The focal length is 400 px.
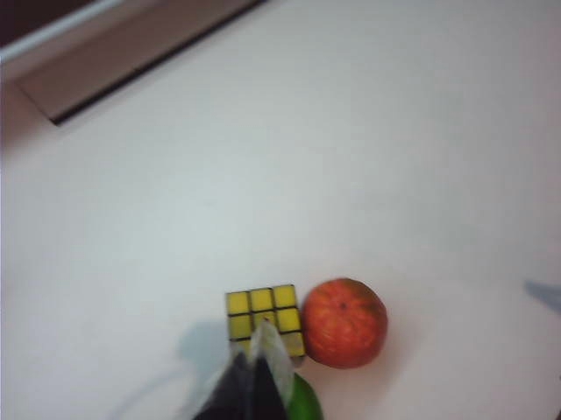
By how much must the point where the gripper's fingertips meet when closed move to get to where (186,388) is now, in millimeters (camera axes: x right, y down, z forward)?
(-77, 113, 244)

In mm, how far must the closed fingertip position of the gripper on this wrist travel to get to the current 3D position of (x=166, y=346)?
290

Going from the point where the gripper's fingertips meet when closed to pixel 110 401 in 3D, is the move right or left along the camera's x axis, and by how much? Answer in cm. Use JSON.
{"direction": "left", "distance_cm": 13.8}

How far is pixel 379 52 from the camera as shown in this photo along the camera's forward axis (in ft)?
1.788

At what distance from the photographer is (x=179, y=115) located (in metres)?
0.478

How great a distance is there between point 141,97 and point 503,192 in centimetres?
43.7

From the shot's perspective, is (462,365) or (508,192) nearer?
(462,365)

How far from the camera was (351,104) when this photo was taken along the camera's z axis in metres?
0.499

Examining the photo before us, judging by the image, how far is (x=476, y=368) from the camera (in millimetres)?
356

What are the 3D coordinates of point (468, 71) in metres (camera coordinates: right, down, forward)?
(0.242, -0.188, 0.536)

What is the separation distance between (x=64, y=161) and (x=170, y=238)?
15.6cm

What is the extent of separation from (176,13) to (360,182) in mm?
362

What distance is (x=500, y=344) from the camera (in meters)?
0.368

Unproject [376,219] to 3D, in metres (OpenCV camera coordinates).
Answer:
(0.094, 0.009, 0.424)

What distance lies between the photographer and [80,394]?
333 millimetres

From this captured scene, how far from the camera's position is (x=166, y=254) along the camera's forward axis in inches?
15.54

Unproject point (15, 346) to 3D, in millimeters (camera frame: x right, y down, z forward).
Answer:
(-239, 119, 348)

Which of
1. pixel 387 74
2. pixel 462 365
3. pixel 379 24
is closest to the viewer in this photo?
pixel 462 365

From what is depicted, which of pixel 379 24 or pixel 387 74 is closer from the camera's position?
pixel 387 74

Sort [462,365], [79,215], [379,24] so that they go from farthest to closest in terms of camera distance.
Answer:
[379,24] → [79,215] → [462,365]

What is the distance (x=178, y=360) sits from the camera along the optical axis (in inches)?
13.75

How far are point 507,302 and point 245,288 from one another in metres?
0.254

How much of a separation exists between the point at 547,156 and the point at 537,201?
0.070 meters

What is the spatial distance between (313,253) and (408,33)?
367 millimetres

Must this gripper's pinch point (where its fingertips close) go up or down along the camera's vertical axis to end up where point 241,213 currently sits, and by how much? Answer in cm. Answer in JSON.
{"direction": "up", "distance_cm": 3.6}

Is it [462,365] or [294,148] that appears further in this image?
[294,148]

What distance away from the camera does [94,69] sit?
0.505m
